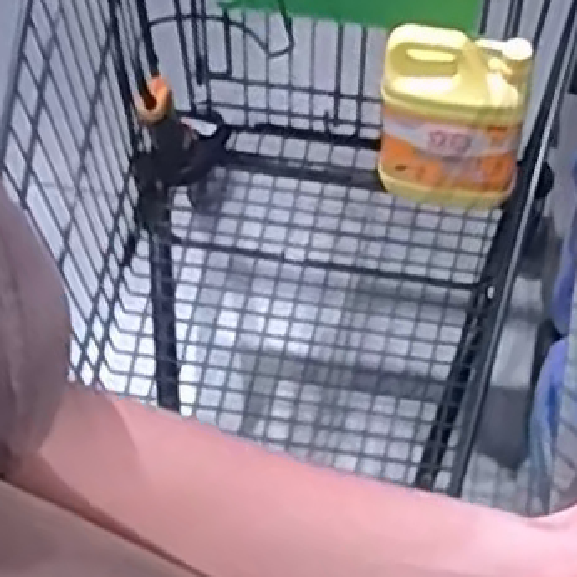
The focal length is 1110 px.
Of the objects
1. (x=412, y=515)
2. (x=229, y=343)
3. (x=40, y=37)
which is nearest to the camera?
(x=412, y=515)

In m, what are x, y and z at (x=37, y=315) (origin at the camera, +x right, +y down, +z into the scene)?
(-0.083, 0.009, 0.376)

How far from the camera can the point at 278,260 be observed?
1.18 metres

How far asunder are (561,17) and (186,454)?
0.80m

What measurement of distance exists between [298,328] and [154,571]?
0.74 m

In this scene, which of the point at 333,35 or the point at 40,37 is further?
the point at 333,35

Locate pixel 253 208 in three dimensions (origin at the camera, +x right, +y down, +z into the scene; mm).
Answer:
(-37, -87, 1211)

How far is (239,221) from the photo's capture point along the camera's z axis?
1.21m

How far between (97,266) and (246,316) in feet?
0.54

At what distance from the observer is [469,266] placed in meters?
1.16

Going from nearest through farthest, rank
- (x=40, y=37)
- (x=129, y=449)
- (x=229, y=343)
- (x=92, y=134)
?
(x=129, y=449) → (x=40, y=37) → (x=92, y=134) → (x=229, y=343)

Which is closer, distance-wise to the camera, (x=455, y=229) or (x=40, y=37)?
(x=40, y=37)

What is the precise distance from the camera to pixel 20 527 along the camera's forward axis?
34.0 centimetres

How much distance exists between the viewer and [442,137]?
1.09 m

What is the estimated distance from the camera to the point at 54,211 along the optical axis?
94.6 cm

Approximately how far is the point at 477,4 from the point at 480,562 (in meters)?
0.72

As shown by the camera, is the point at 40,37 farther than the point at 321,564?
Yes

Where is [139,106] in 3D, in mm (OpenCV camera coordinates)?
(-149, -183, 1140)

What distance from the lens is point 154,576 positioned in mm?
400

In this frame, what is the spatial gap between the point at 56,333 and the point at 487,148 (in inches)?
30.66

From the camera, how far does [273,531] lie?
45.1 cm

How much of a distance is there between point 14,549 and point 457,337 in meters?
0.84

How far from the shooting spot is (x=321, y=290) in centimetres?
116.1
